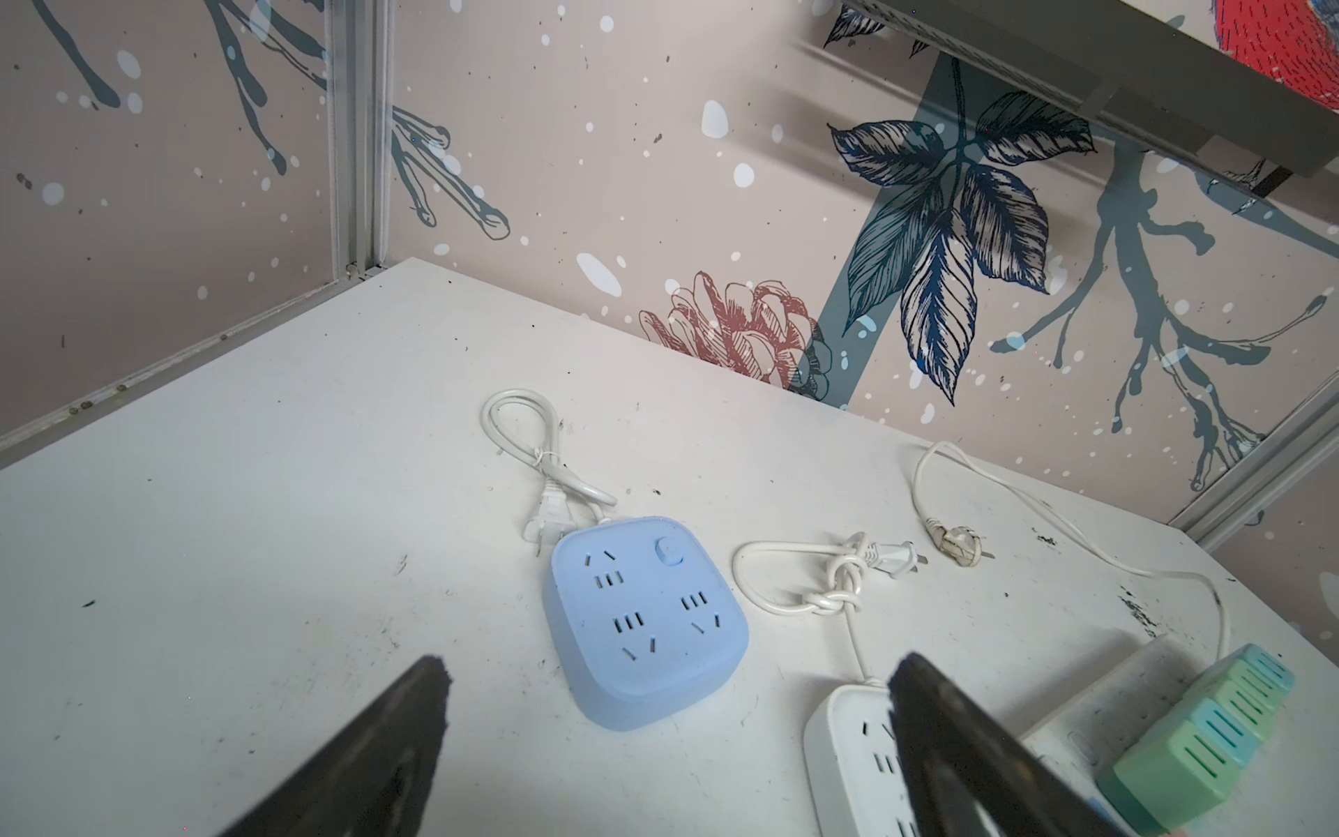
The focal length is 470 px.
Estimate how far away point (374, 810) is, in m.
0.08
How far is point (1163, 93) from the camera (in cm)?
34.1
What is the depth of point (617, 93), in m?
0.49
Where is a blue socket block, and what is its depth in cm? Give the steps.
Position in the image: (648, 626)
Edge pixels: (556, 649), (725, 583)
Size in the image = √((725 − 556)² + (649 − 583)²) = 181 px
Physical size ≈ 9.9 cm
Depth = focal length × physical size ÷ size in the image = 470 × 9.9 ÷ 181 = 25.7 cm
